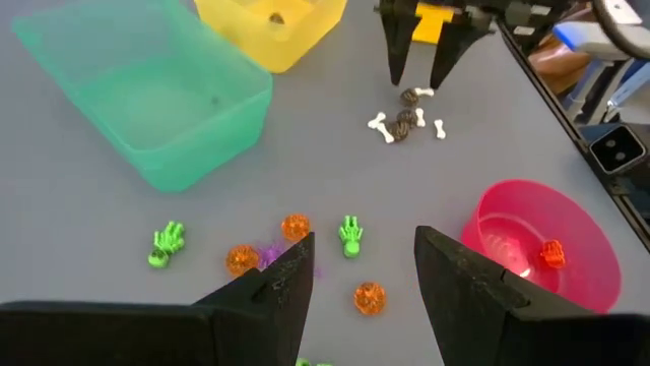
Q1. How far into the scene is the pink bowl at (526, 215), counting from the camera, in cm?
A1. 30.4cm

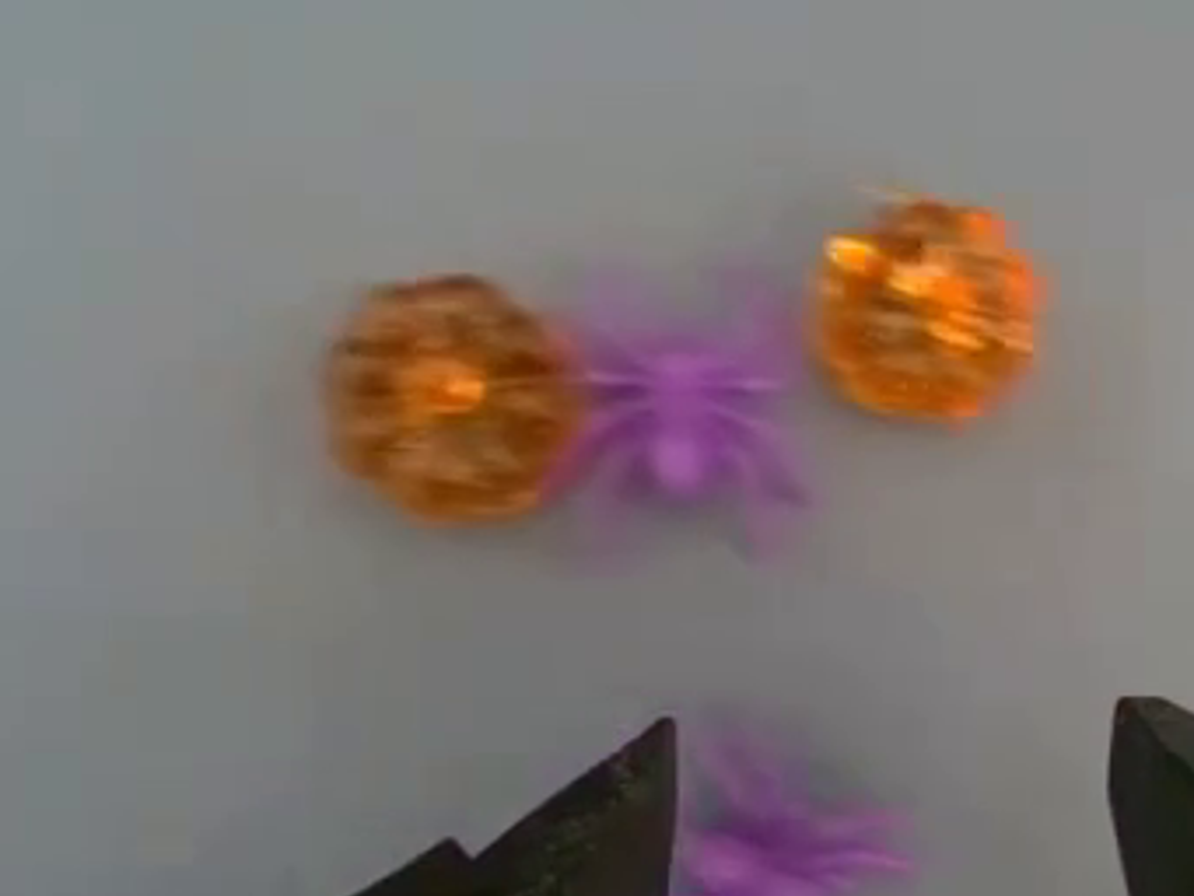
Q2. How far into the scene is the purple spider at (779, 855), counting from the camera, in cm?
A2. 12.2cm

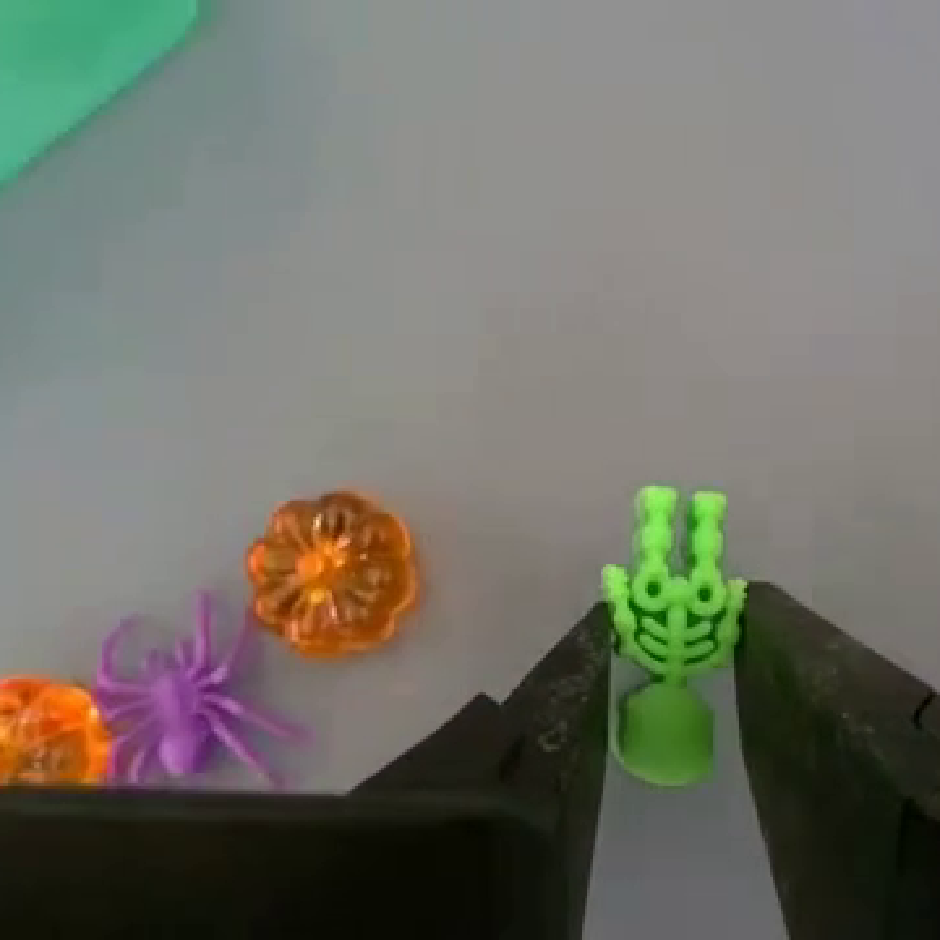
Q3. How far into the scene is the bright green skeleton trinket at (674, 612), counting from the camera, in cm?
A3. 10.3cm

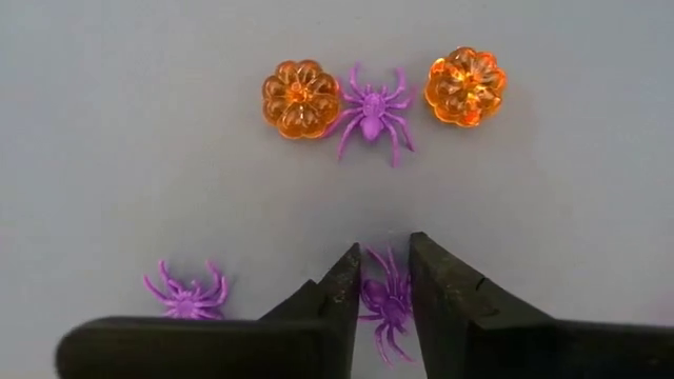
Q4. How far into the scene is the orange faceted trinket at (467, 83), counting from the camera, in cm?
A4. 9.7cm

